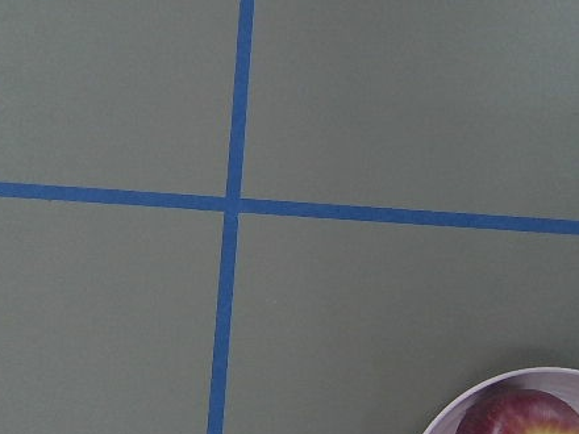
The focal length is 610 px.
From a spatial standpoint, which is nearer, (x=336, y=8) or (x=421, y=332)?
(x=421, y=332)

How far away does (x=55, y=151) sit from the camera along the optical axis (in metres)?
0.43

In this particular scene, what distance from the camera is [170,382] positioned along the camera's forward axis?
402 mm

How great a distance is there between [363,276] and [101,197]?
18.8cm

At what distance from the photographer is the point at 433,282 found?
0.42 metres

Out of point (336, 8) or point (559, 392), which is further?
point (336, 8)

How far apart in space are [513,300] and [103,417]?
28.8cm

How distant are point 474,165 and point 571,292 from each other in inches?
4.37

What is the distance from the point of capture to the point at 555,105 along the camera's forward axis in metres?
0.44

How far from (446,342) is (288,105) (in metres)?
0.20

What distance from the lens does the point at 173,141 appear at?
433 mm

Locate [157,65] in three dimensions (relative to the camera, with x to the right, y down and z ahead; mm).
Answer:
(-94, -108, 443)

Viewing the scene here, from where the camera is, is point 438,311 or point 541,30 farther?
point 541,30

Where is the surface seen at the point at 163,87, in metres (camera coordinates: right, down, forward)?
(-0.089, -0.091, 0.440)

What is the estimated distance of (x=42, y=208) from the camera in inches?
16.64

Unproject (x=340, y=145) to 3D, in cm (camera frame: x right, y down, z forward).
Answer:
(3.6, -5.0, 43.4)

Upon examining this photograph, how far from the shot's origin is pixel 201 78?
44.2 cm

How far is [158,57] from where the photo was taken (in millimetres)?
444

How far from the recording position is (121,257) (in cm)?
41.7

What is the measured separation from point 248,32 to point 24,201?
7.76 inches
